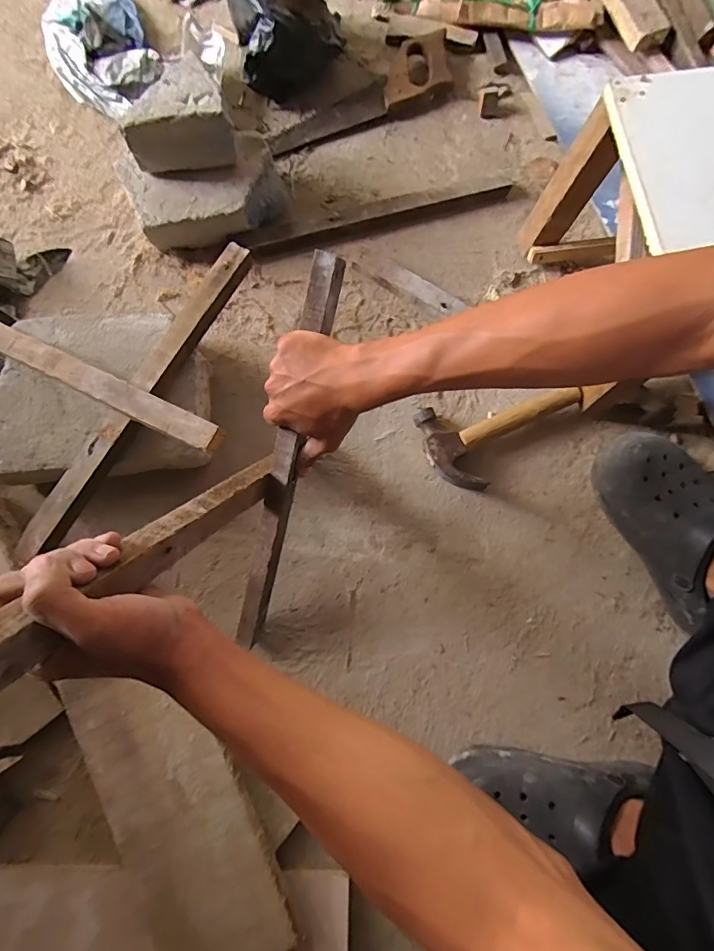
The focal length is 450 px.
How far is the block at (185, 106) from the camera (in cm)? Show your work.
Opposite edges: (188, 52), (188, 172)
Physical span ≈ 15.6 cm
Span in pixels = 172 - 52 = 120 px
Depth = focal length × physical span / span in pixels = 450 × 15.6 / 120 = 58.5 cm
